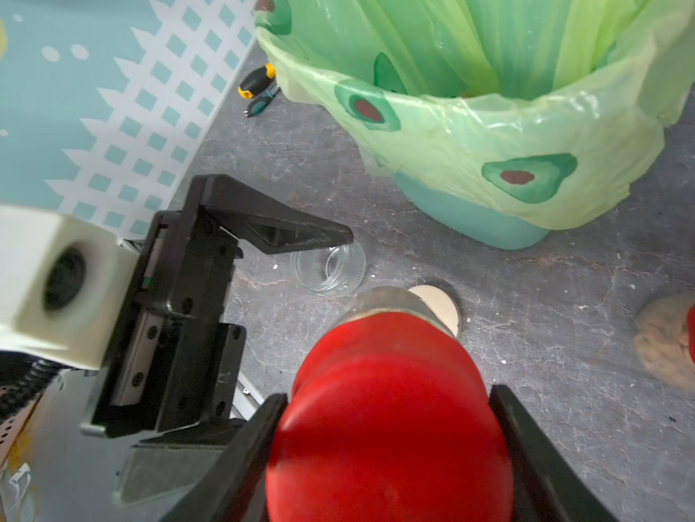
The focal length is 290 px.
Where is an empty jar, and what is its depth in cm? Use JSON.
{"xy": [329, 269], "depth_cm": 43.0}
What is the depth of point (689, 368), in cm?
19.7
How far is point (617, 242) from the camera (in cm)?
30.3
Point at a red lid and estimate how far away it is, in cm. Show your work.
Position in the image: (389, 406)
Opposite edges: (282, 417), (495, 417)
Apparent span = 495 - 282 = 213 px
True span ≈ 5.9 cm
Distance from the camera = focal length * true span / apparent span = 290 * 5.9 / 213 = 8.0 cm
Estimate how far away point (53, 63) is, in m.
0.485
